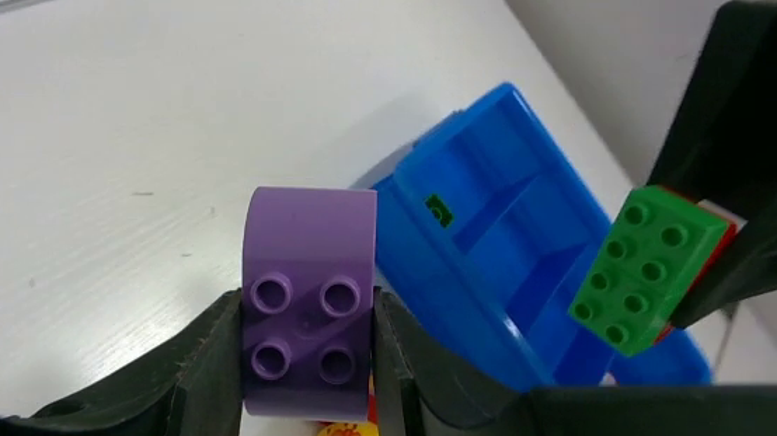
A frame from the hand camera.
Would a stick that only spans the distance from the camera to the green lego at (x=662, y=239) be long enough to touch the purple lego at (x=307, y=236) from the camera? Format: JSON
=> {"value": "yes"}
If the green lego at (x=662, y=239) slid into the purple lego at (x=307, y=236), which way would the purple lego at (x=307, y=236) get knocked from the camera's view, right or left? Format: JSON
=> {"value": "left"}
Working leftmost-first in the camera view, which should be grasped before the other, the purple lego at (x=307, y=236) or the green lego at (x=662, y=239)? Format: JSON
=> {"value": "the purple lego"}
